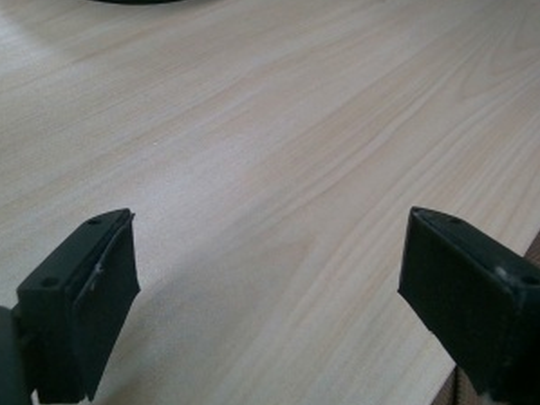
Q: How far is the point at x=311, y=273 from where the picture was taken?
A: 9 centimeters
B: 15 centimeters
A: B
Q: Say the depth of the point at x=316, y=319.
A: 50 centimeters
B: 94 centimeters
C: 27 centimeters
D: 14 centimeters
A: D
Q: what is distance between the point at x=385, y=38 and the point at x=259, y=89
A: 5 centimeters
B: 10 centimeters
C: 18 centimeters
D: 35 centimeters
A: B
